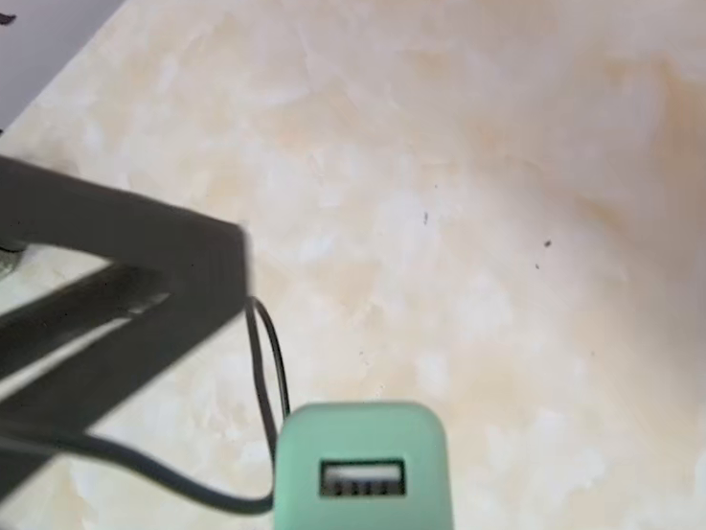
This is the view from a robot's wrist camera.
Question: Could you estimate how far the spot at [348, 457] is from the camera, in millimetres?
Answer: About 98 millimetres

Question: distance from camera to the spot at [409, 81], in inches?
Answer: About 11.7 inches

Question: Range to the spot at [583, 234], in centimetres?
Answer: About 24.2 centimetres

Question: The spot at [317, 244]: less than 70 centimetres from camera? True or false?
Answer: True

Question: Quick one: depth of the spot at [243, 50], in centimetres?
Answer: About 34.9 centimetres

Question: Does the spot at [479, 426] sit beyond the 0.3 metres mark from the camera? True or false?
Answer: False

